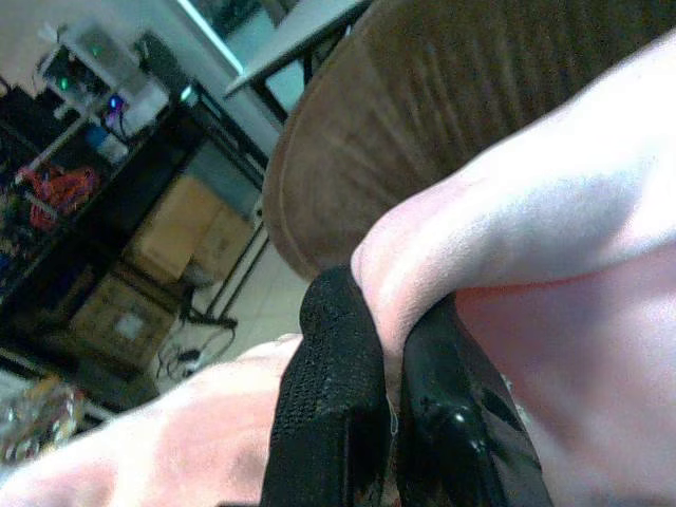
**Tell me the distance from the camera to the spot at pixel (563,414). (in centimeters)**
10 centimetres

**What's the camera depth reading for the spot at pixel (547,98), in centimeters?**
54 centimetres

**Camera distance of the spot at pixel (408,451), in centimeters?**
6 centimetres

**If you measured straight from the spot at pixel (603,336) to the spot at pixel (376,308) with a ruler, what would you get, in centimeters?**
6 centimetres

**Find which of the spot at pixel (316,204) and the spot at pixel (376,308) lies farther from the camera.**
the spot at pixel (316,204)

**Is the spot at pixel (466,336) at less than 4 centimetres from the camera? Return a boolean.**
false

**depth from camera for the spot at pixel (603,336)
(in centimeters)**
10 centimetres

